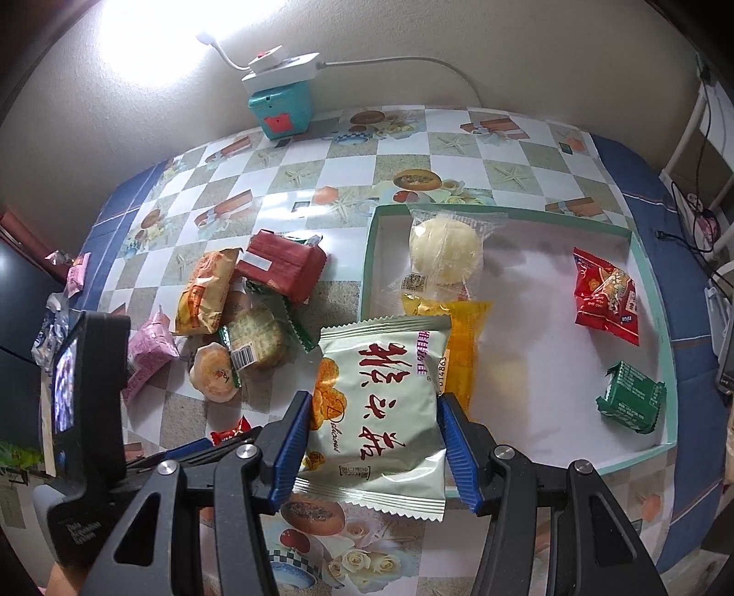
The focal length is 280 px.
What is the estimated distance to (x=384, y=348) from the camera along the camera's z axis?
0.115m

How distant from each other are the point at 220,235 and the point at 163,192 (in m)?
0.251

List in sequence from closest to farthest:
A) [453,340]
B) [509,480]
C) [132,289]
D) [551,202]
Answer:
[509,480] → [453,340] → [551,202] → [132,289]

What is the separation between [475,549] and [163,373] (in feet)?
1.103

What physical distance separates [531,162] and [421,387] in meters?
0.347

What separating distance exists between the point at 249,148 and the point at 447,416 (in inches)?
18.63

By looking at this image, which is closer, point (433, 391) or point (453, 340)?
point (433, 391)

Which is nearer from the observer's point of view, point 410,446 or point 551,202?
point 410,446

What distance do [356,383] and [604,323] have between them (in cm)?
20.5

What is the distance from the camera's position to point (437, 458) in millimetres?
100

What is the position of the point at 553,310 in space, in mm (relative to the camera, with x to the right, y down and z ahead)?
(159, -11, 211)

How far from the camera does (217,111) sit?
0.347 metres

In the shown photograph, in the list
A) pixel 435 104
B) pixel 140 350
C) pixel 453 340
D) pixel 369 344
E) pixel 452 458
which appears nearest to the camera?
pixel 452 458

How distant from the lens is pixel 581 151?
28.1cm

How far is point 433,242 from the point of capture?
0.638 ft

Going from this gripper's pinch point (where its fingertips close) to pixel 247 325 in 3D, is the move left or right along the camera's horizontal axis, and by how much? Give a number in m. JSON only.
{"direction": "left", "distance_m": 0.106}

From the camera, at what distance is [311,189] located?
0.978 ft

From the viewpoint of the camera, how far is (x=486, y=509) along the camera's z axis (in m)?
0.062

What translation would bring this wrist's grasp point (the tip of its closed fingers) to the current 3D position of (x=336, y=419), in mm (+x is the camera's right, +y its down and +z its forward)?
(-15, 2, -22)

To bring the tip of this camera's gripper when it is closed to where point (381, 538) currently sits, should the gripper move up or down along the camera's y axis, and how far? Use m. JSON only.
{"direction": "down", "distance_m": 0.126}

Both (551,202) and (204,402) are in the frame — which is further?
(551,202)

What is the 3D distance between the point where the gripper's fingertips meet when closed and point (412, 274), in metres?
0.104

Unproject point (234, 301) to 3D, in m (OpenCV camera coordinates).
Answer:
(-0.137, -0.021, 0.257)

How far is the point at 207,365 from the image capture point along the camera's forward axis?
0.199 metres

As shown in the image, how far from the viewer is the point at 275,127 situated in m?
0.339

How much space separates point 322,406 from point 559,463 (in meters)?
0.194

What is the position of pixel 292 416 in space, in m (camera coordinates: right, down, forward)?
(-0.029, 0.034, 0.098)
